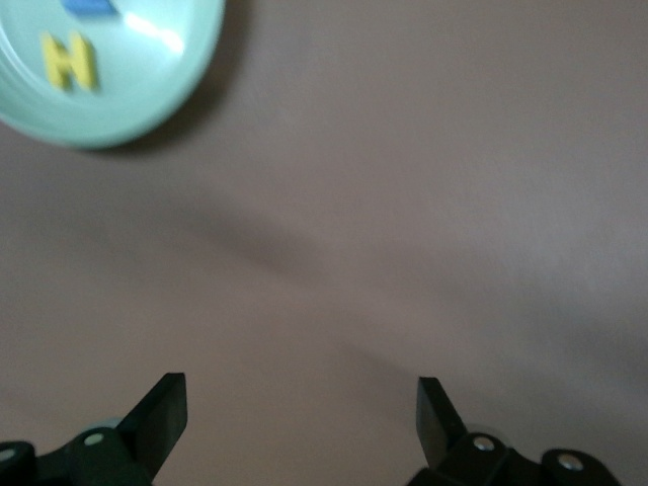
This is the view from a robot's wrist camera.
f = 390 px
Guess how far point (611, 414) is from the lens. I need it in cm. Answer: The camera is separated from point (611, 414) by 29.0 centimeters.
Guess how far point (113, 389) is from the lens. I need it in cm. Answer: The camera is separated from point (113, 389) by 31.6 centimeters.
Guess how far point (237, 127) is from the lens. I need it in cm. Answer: The camera is separated from point (237, 127) by 26.9 centimeters.
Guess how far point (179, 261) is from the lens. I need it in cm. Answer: The camera is separated from point (179, 261) by 29.1 centimeters.
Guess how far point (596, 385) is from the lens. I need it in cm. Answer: The camera is separated from point (596, 385) by 28.6 centimeters.
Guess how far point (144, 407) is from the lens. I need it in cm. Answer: The camera is separated from point (144, 407) by 12.2 centimeters.
